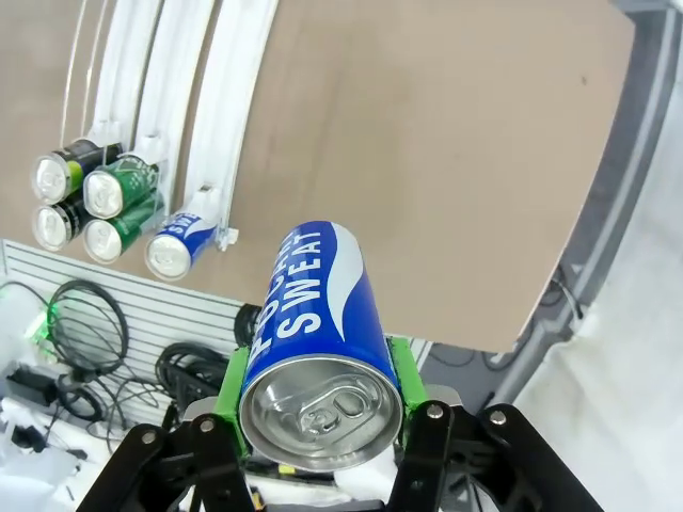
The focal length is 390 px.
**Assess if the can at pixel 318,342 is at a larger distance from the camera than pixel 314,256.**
Nope

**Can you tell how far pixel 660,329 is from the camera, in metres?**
1.130 m

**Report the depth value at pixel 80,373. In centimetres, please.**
70.2 cm

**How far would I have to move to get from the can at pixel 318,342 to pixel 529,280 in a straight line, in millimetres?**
542 mm

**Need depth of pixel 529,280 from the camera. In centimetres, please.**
56.3 cm

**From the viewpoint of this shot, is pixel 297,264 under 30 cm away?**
Yep

